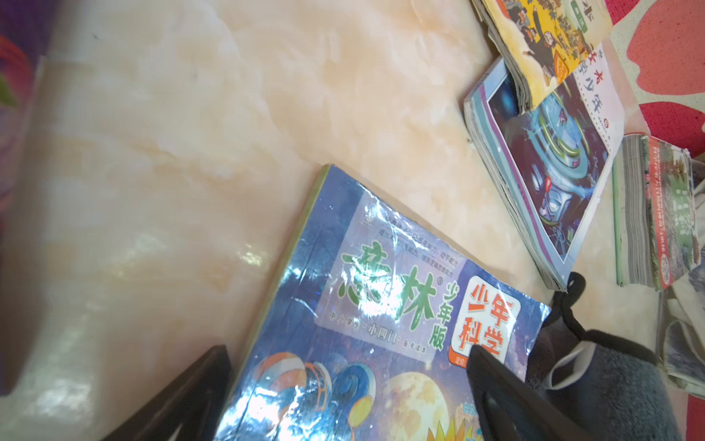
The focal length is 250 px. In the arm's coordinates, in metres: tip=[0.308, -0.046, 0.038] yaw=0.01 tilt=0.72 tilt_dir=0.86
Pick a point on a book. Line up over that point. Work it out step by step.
Book: at (383, 307)
Going straight down, the gripper lands at: (327, 336)
Gap right in the picture ≈ 0.031 m
Gap up in the picture ≈ 0.008 m
Picture right, in the arm's axes = (cos(yaw), sin(yaw)) = (cos(0.01), sin(0.01)) = (1.000, 0.010)
Picture up, in the arm's axes = (-sin(yaw), cos(yaw)) = (-0.010, 1.000)
Move = gap right * picture right + gap up * picture up = 0.031 * (1.000, 0.010) + 0.008 * (-0.010, 1.000) = (0.031, 0.008) m
New position = tip + move = (0.308, -0.046) + (0.031, 0.008) = (0.339, -0.038) m
Length of the move = sqrt(0.031^2 + 0.008^2) = 0.032 m
Lined up before moving (within 0.02 m)? 0.032 >= 0.02, so no
